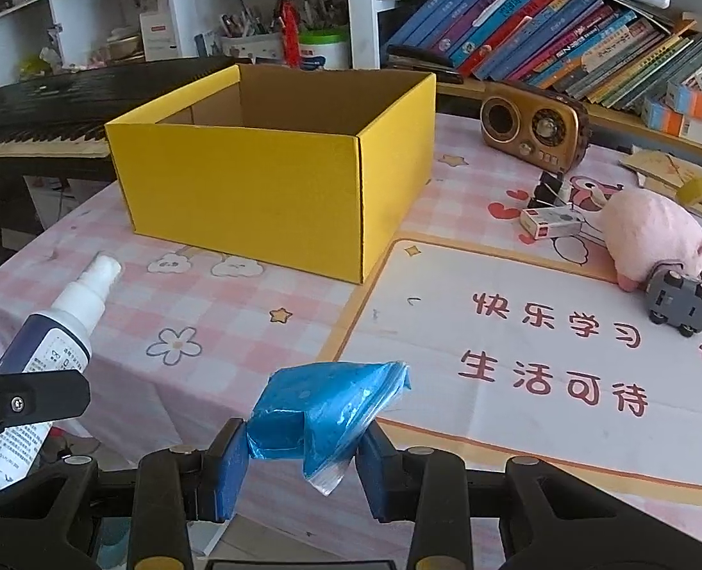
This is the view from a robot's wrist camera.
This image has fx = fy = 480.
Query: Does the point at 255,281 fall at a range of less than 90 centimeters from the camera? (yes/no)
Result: yes
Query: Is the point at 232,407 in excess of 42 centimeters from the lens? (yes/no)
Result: no
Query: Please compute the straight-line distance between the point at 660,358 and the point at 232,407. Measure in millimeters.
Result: About 310 millimeters, straight-line.
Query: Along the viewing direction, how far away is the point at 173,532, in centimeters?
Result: 6.1 centimeters, roughly.
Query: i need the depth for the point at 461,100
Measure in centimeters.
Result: It's 72.9 centimeters away.
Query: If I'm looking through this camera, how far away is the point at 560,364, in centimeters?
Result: Somewhere near 30.4 centimeters.
